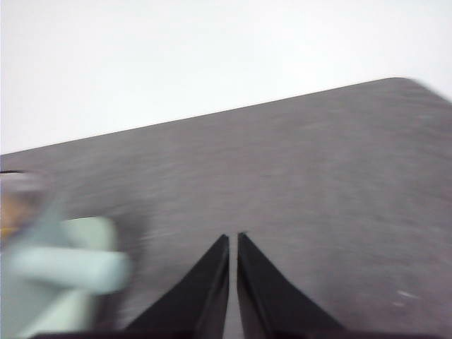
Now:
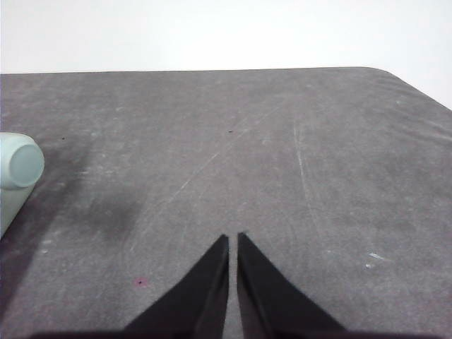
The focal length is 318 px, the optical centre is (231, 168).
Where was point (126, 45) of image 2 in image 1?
[161, 101]
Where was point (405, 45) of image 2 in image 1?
[428, 52]
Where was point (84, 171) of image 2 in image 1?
[144, 237]
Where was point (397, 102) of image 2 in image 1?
[426, 117]
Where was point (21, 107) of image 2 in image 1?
[85, 176]
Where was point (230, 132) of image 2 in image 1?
[263, 178]
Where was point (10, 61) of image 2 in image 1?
[68, 131]
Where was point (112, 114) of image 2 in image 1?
[159, 173]
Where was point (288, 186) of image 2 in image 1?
[321, 232]
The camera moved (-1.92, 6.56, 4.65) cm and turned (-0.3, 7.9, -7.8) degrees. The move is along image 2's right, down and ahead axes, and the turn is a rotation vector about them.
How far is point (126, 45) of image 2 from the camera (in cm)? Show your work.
In image 1: (161, 101)
Lens distortion: small
Corrected for the turn = (161, 101) rotated by (0.3, -7.9, 7.8) degrees = (124, 84)
Parallax in y = 84 − 45 = 39 px
Pixels from centre = 84 − 168 = -84 px
Depth = (focal length × move down − pixels from centre × move ahead) ÷ parallax = (318 × 6.56 − (-84) × 4.65) ÷ 39 = (2086.08 − (-390.6)) ÷ 39 = 2476.68 ÷ 39 = 63.5 cm
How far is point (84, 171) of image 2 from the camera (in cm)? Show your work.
In image 1: (144, 237)
Lens distortion: small
Corrected for the turn = (144, 237) rotated by (0.3, -7.9, 7.8) degrees = (86, 223)
Parallax in y = 223 − 171 = 52 px
Pixels from centre = 223 − 168 = 55 px
Depth = (focal length × move down − pixels from centre × move ahead) ÷ parallax = (318 × 6.56 − 55 × 4.65) ÷ 52 = (2086.08 − 255.75) ÷ 52 = 1830.33 ÷ 52 = 35.2 cm
